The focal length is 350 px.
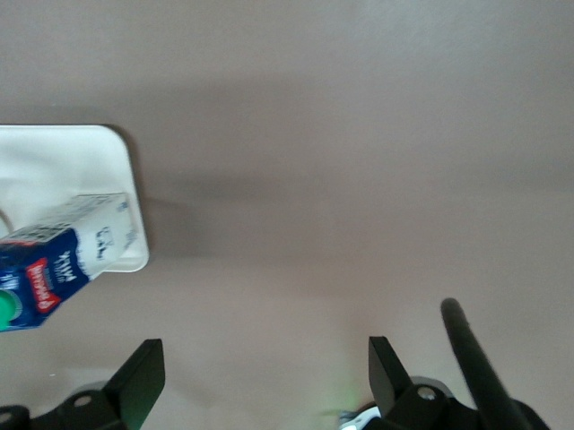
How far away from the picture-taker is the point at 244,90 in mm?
413

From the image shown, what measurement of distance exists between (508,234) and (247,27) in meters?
0.430

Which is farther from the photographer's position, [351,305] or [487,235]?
[351,305]

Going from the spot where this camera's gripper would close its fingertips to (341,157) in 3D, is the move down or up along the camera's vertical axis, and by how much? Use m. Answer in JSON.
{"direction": "up", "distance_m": 0.135}

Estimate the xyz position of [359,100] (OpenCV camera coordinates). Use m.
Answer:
(0.083, -0.137, 0.411)

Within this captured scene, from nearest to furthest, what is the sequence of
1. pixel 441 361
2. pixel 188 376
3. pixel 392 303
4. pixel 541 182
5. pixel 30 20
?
pixel 30 20
pixel 541 182
pixel 392 303
pixel 441 361
pixel 188 376

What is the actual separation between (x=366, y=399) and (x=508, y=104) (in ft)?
1.753

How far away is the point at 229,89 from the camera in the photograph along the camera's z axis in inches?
16.26

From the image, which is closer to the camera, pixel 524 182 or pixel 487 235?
pixel 524 182

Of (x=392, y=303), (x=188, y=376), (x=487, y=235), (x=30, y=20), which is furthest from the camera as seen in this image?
(x=188, y=376)

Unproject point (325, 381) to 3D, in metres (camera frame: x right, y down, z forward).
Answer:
(0.064, 0.294, 0.617)

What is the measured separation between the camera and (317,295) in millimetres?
535

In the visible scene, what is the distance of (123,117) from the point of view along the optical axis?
17.08 inches

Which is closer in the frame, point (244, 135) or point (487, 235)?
point (244, 135)

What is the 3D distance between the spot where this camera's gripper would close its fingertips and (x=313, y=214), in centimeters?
32.2

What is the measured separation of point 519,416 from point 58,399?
2.755 ft

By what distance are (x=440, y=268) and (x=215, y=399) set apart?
474mm

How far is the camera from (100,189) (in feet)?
1.543

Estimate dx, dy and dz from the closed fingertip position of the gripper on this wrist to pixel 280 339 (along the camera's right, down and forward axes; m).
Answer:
(-0.004, 0.145, 0.414)

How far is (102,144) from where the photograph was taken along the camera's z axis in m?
0.443

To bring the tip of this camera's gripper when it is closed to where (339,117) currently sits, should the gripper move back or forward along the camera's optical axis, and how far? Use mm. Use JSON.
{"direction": "forward", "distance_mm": 257}

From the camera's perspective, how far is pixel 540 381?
1.933 feet

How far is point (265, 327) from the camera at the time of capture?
56.8cm

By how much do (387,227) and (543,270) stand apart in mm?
240

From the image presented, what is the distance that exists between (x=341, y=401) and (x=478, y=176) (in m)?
0.464

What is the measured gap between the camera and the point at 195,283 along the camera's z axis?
53.7 centimetres

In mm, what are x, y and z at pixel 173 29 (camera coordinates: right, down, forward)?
(-131, -212, 389)
